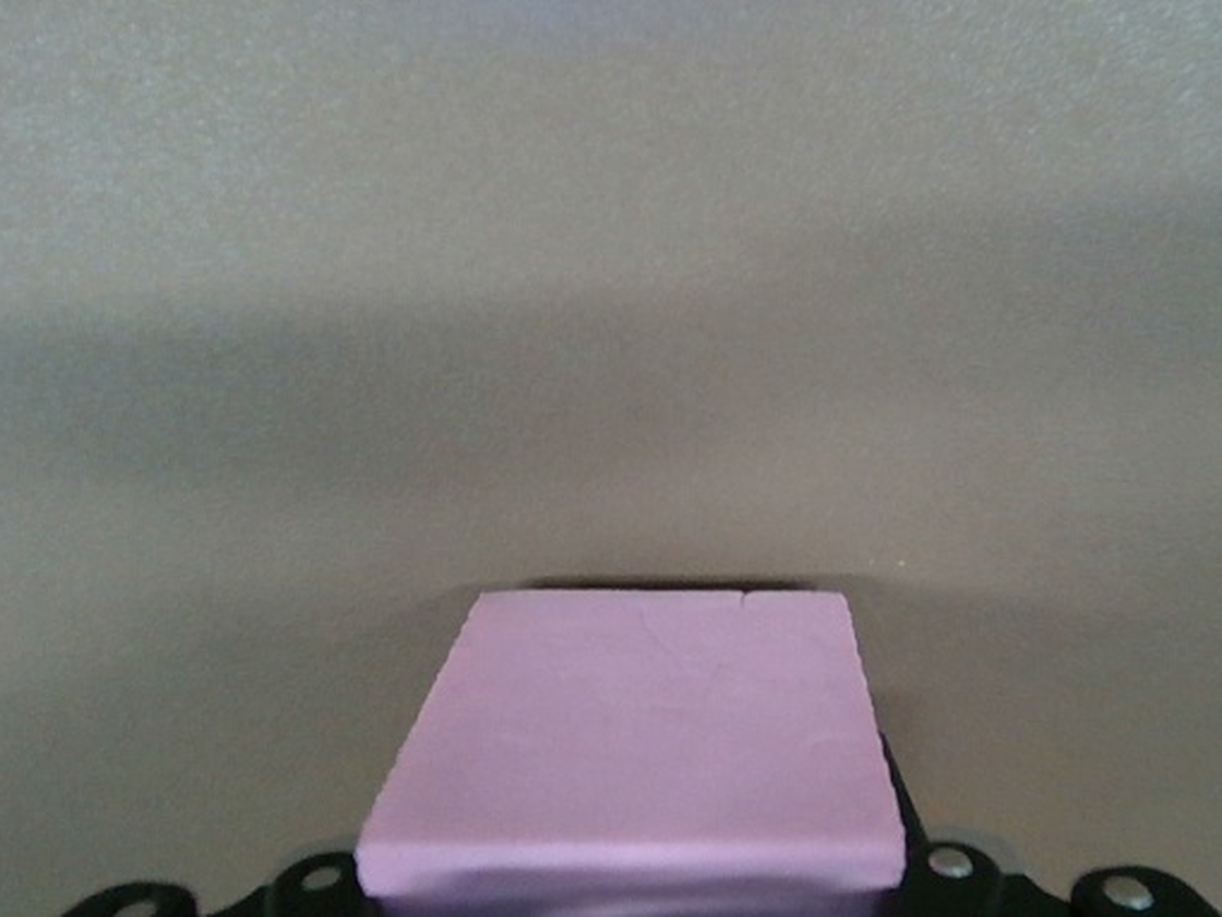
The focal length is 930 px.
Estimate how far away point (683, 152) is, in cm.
15.2
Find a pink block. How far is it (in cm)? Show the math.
Location: (635, 802)
Opposite edges: (380, 795), (891, 795)
Apparent span = 891 - 380 = 511 px
Physical span: about 6.1 cm
Distance from the camera = focal length * physical span / apparent span = 930 * 6.1 / 511 = 11.1 cm
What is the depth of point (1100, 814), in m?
0.183
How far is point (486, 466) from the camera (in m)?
0.165
